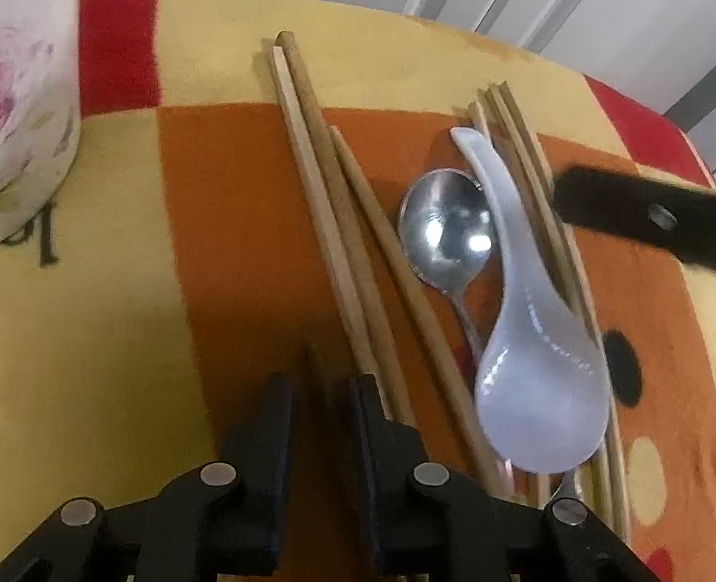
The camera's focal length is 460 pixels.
Looking through the camera, the cloth-covered desk at (29,390) is about 103 mm away.
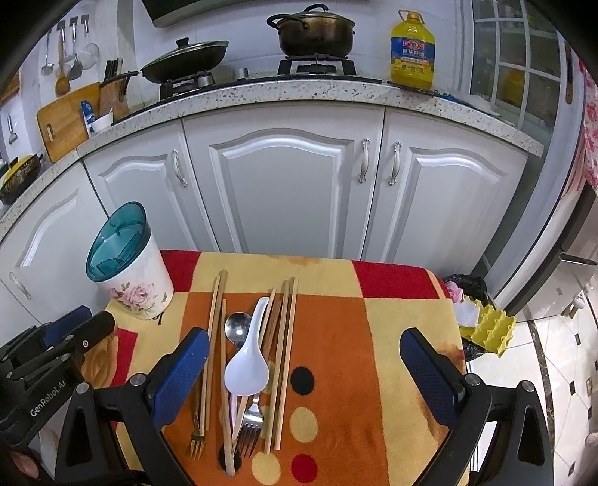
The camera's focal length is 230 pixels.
Looking through the camera, the silver fork at (250,426) is about 203 mm away.
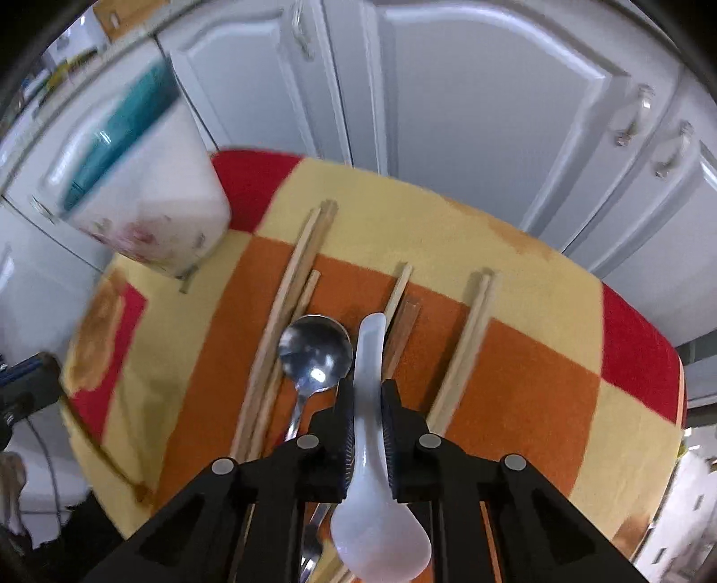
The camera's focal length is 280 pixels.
Looking through the camera, the white ceramic spoon at (372,493) is about 102 mm away.
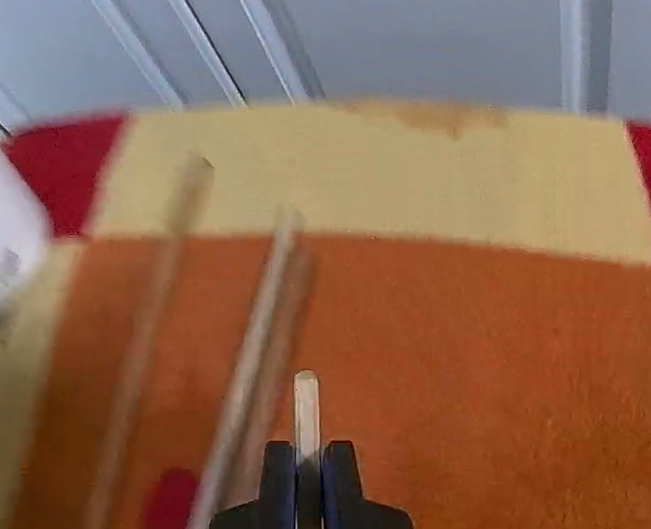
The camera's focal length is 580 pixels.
Looking through the camera, point (88,23) is about 567 mm away.
